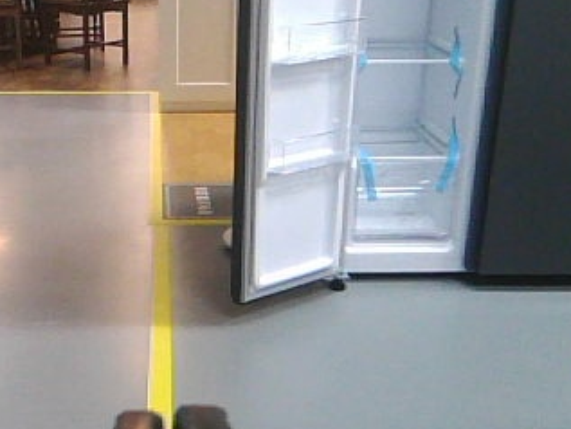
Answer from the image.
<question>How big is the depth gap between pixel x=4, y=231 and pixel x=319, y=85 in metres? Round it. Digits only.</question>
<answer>0.6</answer>
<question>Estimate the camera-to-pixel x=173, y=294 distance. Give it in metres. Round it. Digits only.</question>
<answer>2.4</answer>
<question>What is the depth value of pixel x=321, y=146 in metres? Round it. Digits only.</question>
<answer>2.3</answer>
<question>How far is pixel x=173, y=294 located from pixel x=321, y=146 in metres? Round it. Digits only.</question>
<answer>0.6</answer>
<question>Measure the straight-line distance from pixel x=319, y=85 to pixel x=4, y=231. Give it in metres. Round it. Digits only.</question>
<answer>1.2</answer>
